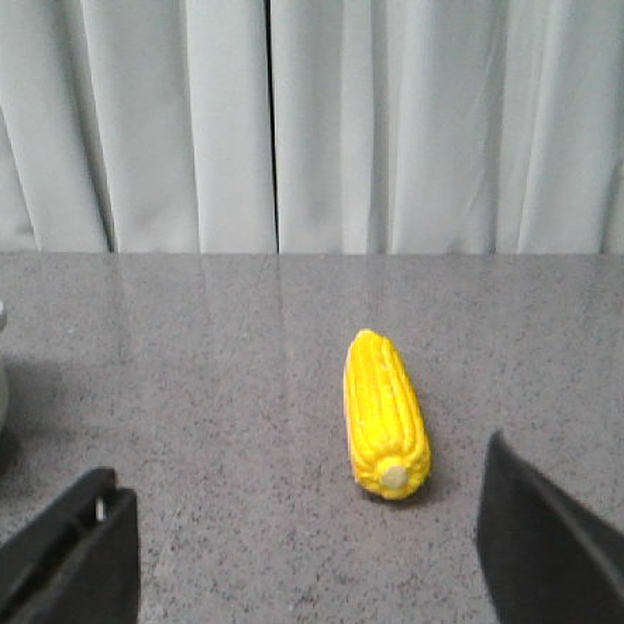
Looking at the corn located at (386, 433), how wide is it? No need to be exact.
=> approximately 5 cm
